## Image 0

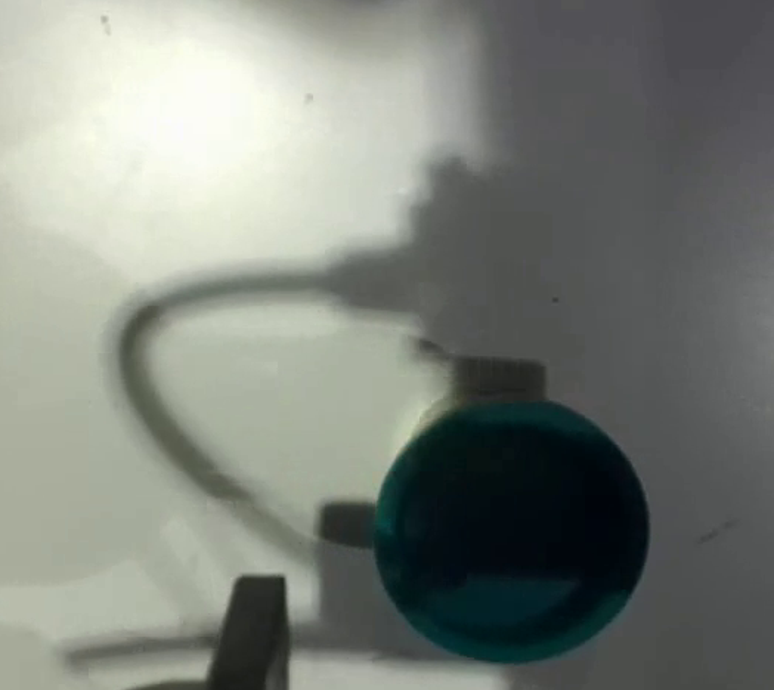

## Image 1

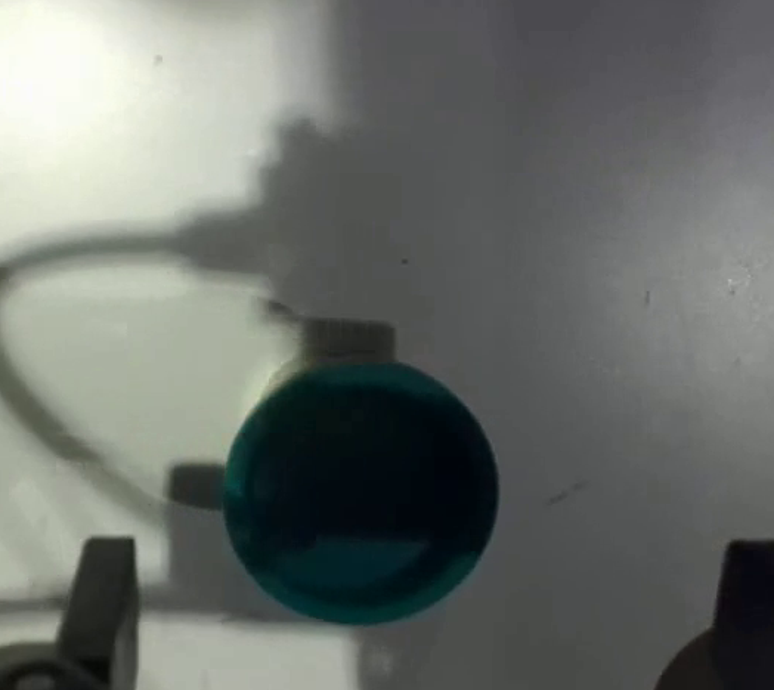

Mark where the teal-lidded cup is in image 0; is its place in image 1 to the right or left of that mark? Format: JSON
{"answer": "left"}

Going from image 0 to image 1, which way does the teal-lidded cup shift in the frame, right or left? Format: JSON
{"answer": "left"}

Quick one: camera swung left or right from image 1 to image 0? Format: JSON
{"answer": "left"}

